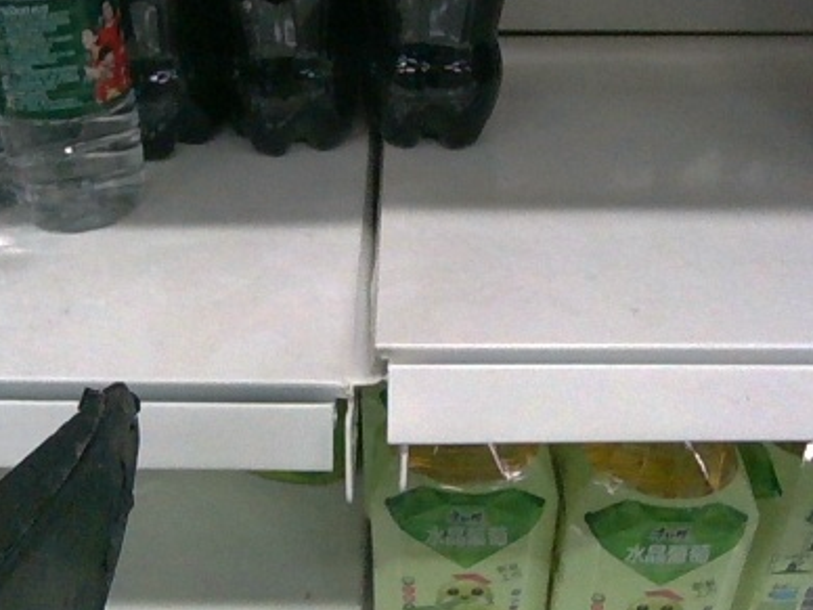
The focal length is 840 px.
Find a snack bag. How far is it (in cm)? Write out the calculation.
Position in the image: (661, 514)
Opposite edges: (557, 557), (741, 566)
Size in pixels = √((741 - 557)² + (566 - 557)²) = 184 px
Physical size ≈ 9.1 cm
Depth = focal length × physical size / size in pixels = 840 × 9.1 / 184 = 41.5 cm
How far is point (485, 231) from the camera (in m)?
0.393
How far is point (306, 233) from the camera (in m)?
0.409
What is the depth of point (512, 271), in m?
0.365
